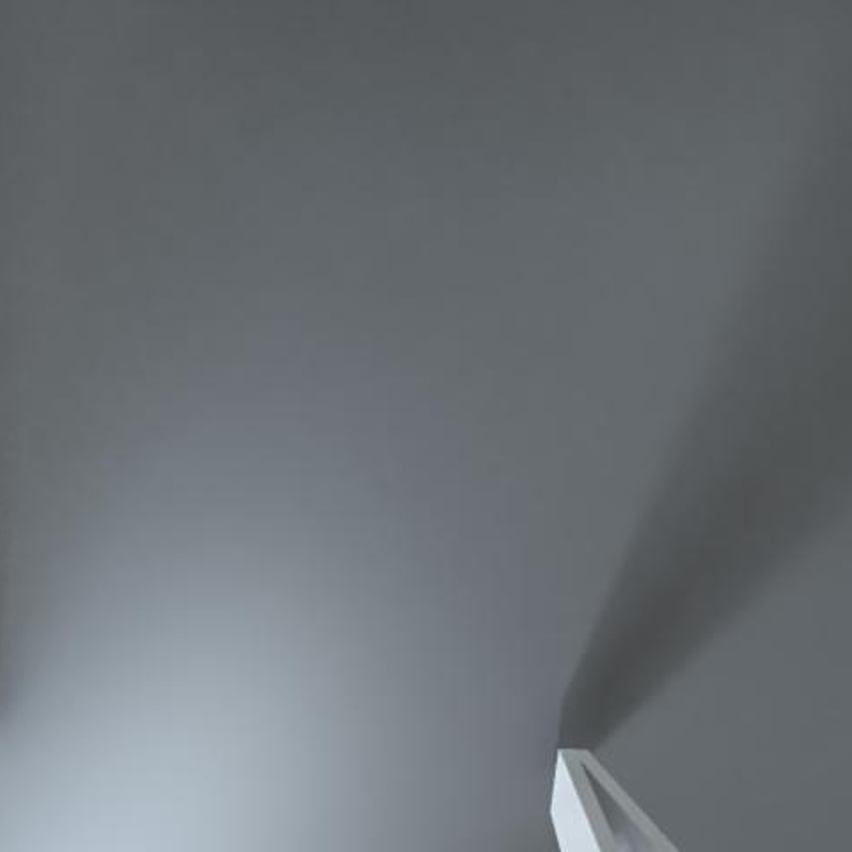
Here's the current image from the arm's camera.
measured fingertip distance to the spot at [199, 254] - 0.069 m.
fingertip proximity winner the spot at [139, 490] vs the spot at [155, 157] - The spot at [139, 490].
